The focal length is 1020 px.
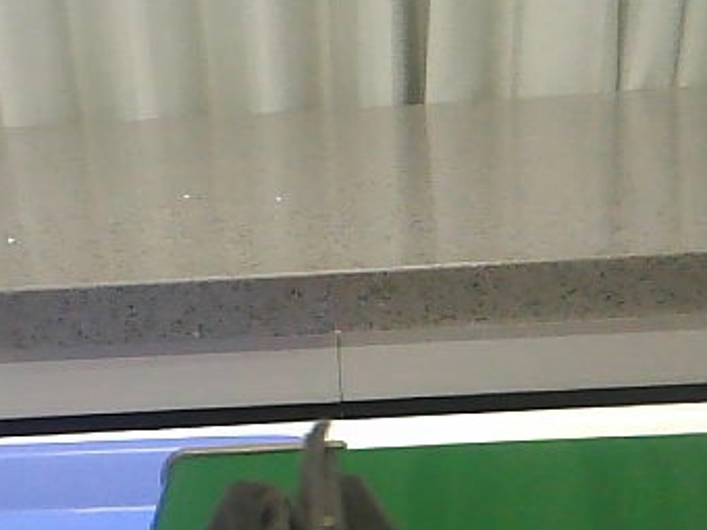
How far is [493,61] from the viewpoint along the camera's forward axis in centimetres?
112.4

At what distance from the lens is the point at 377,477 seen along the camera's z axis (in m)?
0.422

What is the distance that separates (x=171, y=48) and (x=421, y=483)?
80.5cm

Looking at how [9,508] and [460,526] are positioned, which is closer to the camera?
[460,526]

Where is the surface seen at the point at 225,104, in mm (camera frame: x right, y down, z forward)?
(-143, -179, 1140)

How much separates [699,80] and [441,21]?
283 millimetres

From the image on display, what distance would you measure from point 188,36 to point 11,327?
0.582 metres

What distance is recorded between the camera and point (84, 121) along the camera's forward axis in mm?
1137

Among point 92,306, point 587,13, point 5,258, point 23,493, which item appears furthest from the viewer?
point 587,13

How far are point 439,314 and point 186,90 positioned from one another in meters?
0.614

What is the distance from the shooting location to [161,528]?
38.9 cm

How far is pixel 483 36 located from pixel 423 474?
77.6 cm

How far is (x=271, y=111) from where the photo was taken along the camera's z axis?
3.741ft

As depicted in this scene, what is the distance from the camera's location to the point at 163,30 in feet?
3.637

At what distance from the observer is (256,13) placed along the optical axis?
110.3cm

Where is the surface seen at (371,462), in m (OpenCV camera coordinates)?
(0.008, 0.084, 0.434)

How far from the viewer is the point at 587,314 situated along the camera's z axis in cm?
61.6

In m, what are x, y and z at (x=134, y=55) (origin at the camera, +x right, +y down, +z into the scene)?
(-0.241, -0.230, 1.120)

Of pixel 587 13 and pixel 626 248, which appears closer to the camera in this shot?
pixel 626 248

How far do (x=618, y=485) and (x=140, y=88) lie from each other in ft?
2.790

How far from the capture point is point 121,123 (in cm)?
113.9

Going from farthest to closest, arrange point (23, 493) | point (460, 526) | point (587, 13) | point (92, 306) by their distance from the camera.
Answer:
point (587, 13), point (92, 306), point (23, 493), point (460, 526)

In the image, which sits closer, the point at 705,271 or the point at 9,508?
the point at 9,508
